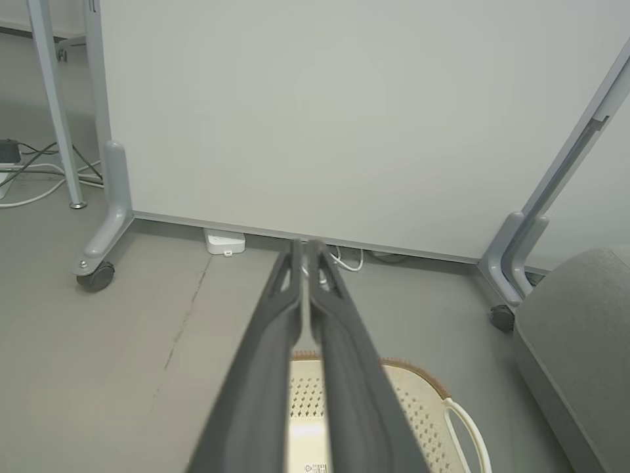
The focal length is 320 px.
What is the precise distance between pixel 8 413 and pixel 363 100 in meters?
0.770

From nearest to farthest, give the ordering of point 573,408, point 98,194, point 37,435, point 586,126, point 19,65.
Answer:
point 37,435 < point 573,408 < point 586,126 < point 98,194 < point 19,65

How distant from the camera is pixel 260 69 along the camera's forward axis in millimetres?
578

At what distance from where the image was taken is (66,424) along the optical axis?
1.482 ft

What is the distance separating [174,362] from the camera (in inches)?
22.04

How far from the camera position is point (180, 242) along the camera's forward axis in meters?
0.802

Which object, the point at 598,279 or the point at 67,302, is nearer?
the point at 598,279

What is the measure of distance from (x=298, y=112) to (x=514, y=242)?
0.678m

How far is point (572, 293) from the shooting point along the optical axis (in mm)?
536

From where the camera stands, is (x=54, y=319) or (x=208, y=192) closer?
(x=54, y=319)

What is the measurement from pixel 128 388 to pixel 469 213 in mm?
799

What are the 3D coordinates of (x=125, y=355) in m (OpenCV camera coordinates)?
(-0.327, 0.205, 0.551)

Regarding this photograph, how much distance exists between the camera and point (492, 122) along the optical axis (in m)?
0.659

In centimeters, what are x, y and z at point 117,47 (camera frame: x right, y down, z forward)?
(-35.0, -33.4, 54.3)

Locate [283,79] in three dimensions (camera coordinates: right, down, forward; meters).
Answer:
(-0.059, -0.295, 0.590)

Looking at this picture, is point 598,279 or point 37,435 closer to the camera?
point 37,435

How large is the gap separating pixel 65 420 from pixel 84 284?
0.259 metres

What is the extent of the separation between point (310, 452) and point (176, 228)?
24.16 inches

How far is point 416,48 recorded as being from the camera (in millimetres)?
569

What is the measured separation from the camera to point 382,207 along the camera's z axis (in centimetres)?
77.2

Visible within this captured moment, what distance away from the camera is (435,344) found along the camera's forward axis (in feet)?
2.347

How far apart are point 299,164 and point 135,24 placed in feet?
1.256

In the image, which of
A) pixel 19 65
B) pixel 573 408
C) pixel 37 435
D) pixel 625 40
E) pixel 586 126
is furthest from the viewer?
pixel 19 65
